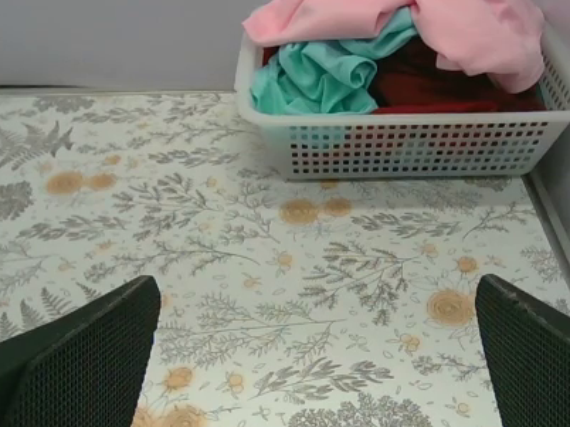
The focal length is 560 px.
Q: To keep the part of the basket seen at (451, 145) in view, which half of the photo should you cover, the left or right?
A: left
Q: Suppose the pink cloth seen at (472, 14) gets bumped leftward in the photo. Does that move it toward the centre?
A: yes
